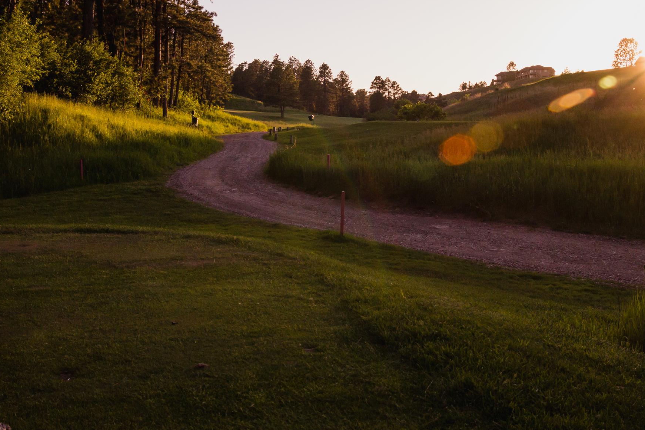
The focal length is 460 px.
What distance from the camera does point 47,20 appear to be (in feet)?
130

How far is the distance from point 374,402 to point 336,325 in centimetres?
149

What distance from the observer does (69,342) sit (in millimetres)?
4279

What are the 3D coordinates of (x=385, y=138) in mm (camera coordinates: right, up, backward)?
(4968, 5986, -35847)

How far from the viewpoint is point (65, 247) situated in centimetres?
835

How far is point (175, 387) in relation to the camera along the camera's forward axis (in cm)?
357

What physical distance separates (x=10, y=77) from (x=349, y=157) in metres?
15.5

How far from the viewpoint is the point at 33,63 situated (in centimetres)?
2136

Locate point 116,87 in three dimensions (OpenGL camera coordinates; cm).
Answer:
(-1285, 799, -2891)

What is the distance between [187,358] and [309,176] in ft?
56.5

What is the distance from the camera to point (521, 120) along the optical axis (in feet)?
92.9

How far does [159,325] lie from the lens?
476 cm

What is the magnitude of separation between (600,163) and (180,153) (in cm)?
2069

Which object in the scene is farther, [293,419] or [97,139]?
[97,139]

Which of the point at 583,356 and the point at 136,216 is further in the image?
the point at 136,216

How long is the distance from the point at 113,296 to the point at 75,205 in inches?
430

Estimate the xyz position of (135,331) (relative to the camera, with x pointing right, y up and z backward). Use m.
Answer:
(-1.83, -1.13, -4.57)

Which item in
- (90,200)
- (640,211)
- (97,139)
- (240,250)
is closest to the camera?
(240,250)

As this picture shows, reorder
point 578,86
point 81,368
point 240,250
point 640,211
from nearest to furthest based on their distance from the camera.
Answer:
point 81,368
point 240,250
point 640,211
point 578,86

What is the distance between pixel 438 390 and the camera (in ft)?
12.0

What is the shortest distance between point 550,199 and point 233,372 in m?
13.8

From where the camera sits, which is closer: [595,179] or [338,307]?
[338,307]

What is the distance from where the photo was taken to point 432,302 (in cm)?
566
